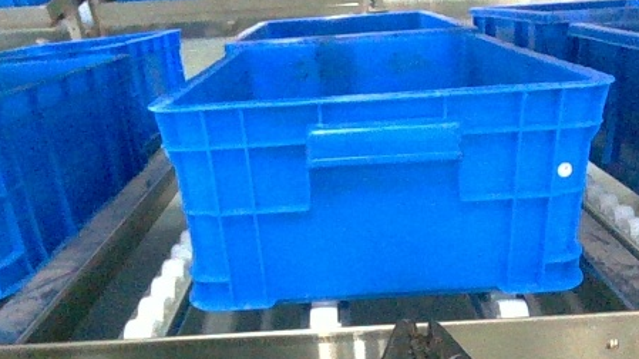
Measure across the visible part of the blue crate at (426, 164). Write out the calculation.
True size ~ 29.2 cm
Opposite edges: (180, 179), (586, 155)
Size in the image = sqrt((586 - 180)**2 + (179 - 155)**2) = 407 px
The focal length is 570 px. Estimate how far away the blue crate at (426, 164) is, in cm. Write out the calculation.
Distance = focal length * true size / size in the image = 570 * 29.2 / 407 = 40.9 cm
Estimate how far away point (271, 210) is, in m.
0.414
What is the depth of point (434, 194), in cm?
41.2
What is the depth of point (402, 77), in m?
0.794
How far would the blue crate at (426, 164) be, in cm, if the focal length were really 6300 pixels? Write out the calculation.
Distance = focal length * true size / size in the image = 6300 * 29.2 / 407 = 452.0 cm
